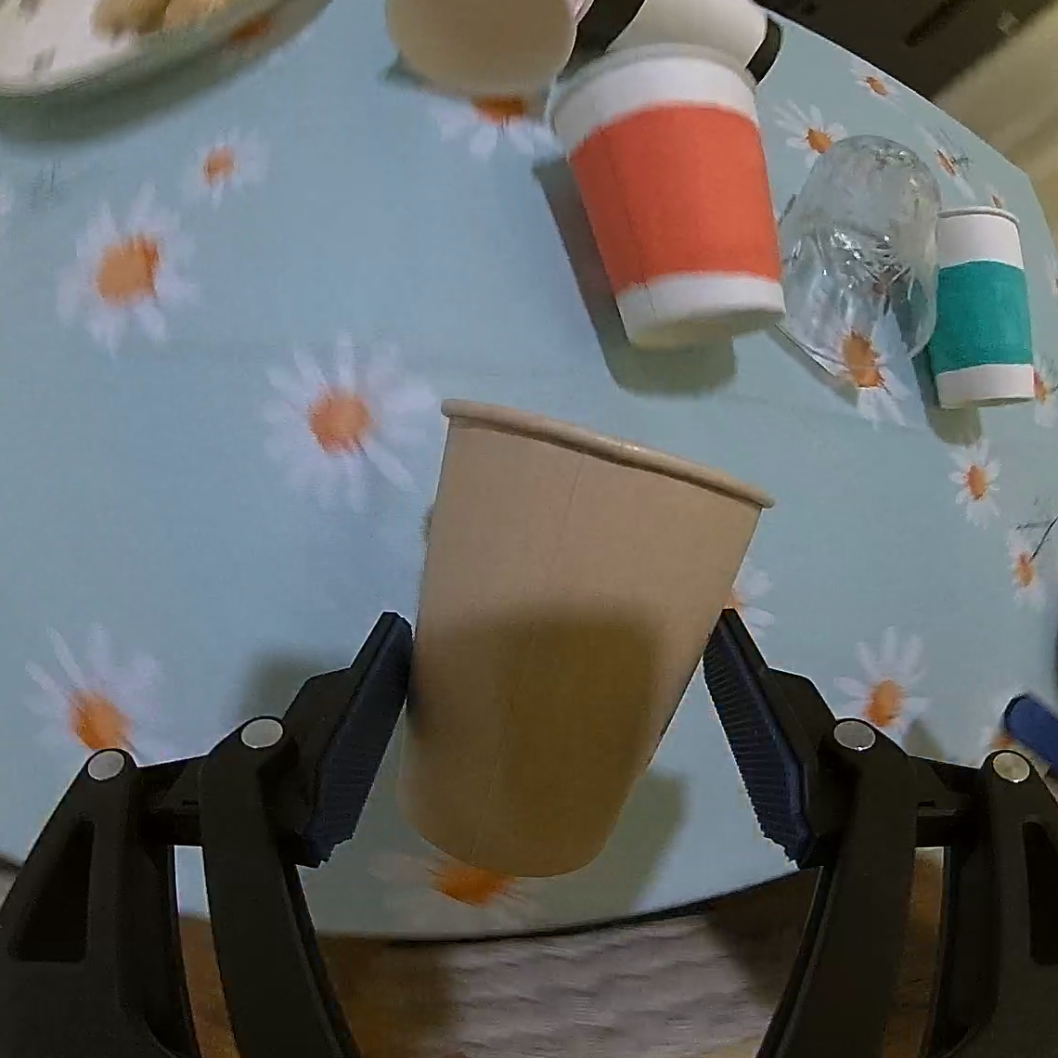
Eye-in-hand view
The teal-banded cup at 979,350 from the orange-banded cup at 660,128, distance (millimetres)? 181
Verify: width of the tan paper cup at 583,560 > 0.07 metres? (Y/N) N
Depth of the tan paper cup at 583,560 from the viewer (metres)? 0.087
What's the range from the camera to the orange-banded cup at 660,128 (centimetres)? 15.2
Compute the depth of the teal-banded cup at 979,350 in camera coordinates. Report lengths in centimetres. 21.1
